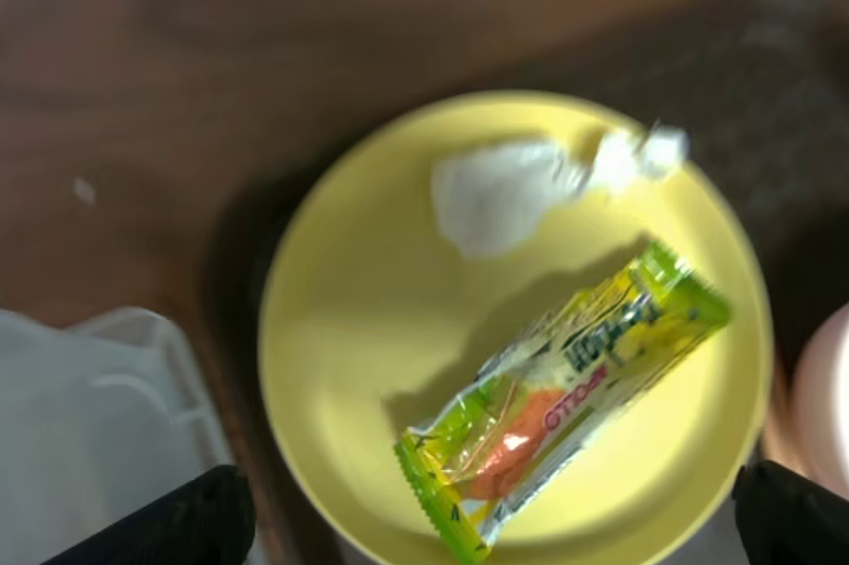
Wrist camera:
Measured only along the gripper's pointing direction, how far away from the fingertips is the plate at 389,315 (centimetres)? 12.4
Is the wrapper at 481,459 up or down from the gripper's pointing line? down
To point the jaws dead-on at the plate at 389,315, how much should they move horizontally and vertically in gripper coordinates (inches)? 1.6 to the left / 1.2 down
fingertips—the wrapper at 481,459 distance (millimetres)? 106
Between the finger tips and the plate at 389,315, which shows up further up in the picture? the plate at 389,315
